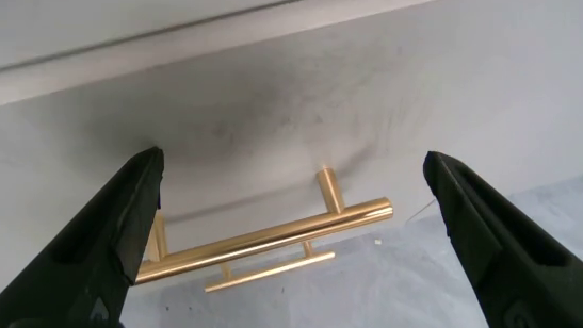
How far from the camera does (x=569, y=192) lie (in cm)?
67.7

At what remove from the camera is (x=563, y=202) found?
669mm

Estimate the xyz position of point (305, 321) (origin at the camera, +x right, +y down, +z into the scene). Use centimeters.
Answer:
(2.2, 26.9, 59.3)

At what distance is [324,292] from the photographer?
1.997 feet

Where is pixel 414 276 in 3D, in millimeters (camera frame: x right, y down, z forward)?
(211, 196, 613)

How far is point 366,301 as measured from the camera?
60.2 cm

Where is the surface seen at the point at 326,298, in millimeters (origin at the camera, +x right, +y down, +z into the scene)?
(60, 234, 605)

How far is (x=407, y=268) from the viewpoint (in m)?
0.618

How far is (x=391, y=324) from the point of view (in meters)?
0.588

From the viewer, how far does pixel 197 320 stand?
0.602 m

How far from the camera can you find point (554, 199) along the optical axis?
2.201ft

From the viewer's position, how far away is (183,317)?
23.80 inches
